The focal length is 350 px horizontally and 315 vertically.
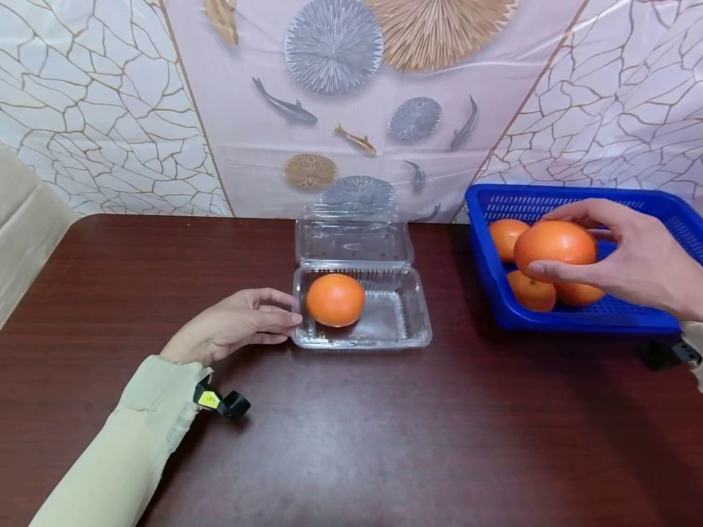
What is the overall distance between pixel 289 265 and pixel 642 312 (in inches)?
19.03

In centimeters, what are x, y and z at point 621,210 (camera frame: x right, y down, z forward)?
(25.2, -5.5, 34.4)

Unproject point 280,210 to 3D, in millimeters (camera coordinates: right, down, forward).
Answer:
(-121, -101, 600)

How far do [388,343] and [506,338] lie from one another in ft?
0.644

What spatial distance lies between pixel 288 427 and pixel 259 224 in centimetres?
37.9

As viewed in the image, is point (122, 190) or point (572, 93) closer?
point (572, 93)

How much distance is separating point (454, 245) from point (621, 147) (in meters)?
0.268

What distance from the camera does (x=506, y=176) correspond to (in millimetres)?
564

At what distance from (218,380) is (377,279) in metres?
0.263

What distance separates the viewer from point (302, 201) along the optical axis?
0.575m

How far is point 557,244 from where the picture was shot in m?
0.379

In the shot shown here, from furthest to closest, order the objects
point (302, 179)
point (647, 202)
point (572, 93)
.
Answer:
point (647, 202), point (302, 179), point (572, 93)

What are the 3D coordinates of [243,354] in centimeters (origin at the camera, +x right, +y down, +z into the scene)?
(-14.8, 13.8, 47.4)

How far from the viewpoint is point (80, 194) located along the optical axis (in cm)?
56.2

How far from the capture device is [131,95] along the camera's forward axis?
398 mm

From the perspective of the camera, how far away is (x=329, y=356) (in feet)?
1.550

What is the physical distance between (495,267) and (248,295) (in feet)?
1.035

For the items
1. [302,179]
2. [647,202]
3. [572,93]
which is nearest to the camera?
[572,93]

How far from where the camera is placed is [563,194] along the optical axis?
587mm

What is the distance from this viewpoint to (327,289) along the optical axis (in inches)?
18.03

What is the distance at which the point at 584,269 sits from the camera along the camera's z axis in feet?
1.137

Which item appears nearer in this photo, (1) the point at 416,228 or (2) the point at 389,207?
(2) the point at 389,207

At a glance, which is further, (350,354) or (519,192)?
(519,192)
